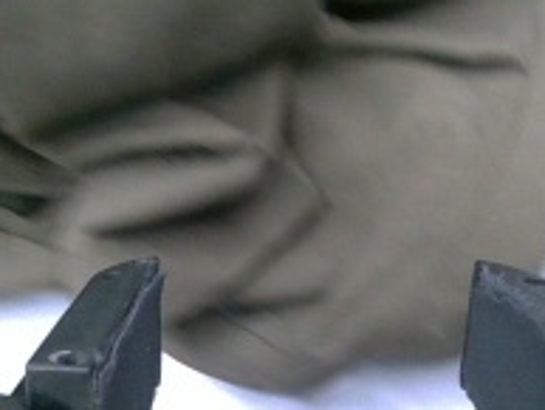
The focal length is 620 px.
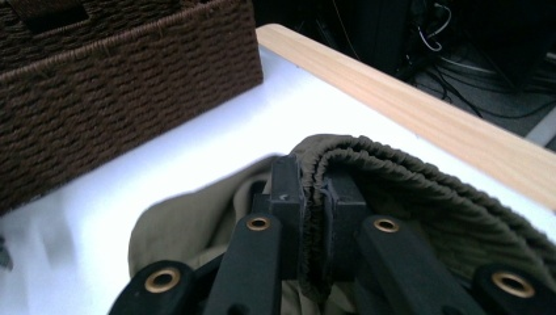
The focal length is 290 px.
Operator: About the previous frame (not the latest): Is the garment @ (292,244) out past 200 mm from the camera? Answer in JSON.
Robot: {"result": false}
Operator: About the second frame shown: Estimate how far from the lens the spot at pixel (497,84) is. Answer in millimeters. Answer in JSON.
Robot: {"result_mm": 1360}
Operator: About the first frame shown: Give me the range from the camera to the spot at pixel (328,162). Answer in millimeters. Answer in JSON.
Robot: {"result_mm": 186}
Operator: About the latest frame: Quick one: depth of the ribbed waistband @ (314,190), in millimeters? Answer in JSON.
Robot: {"result_mm": 92}
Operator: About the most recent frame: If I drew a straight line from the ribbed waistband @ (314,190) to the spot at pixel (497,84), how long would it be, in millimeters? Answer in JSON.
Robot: {"result_mm": 1683}
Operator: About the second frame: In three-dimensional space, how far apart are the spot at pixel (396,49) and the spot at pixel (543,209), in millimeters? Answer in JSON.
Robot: {"result_mm": 1129}
